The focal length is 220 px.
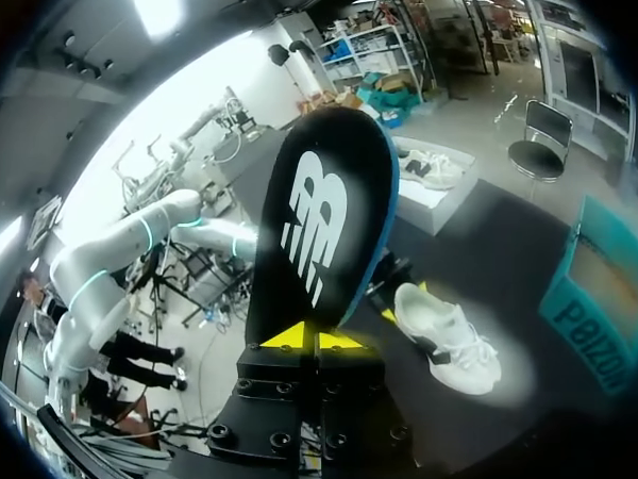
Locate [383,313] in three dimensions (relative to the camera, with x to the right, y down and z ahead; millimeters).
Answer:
(144, 164, 468)

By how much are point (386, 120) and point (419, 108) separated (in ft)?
2.03

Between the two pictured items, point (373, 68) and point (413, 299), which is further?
point (373, 68)

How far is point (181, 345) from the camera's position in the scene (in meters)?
1.83

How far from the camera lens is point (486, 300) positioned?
39.0 centimetres

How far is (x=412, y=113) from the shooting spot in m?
2.71

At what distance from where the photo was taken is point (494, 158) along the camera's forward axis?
5.122 feet

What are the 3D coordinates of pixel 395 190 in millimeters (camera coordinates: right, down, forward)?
(27, -18, 77)

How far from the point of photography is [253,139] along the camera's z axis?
7.416ft

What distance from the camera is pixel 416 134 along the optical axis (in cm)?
233.6

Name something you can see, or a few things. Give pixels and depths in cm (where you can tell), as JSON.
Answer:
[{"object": "insole", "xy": [329, 221]}, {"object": "sneaker", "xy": [451, 340], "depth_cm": 30.2}]

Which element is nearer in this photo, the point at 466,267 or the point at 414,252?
the point at 466,267

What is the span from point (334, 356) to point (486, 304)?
0.49 metres

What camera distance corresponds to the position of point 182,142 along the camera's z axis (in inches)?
43.74

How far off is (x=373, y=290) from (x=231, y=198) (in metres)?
3.30

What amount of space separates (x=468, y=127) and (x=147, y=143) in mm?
4875

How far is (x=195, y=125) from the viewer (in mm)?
1177

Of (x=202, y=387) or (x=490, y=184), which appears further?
(x=202, y=387)
